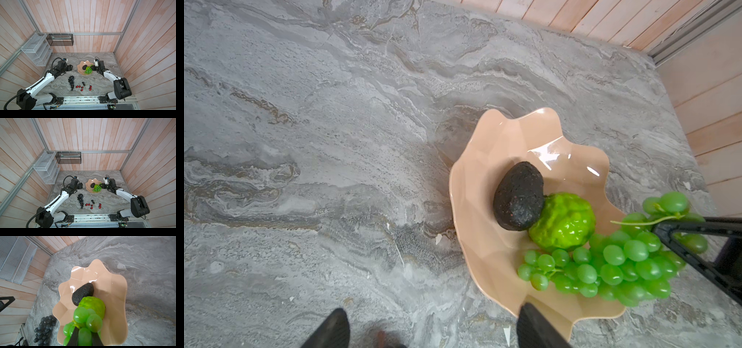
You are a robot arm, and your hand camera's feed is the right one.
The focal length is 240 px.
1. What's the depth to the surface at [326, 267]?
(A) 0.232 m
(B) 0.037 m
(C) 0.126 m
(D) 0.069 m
(A) 0.232 m
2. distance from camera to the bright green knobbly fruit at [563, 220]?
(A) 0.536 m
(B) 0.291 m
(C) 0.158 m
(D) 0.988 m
(B) 0.291 m
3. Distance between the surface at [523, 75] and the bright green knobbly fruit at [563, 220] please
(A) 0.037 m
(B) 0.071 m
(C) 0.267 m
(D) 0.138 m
(C) 0.267 m
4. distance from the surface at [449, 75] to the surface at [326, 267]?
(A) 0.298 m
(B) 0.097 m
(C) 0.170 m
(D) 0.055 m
(A) 0.298 m
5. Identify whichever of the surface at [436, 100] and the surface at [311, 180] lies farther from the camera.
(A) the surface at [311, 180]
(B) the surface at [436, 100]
(B) the surface at [436, 100]
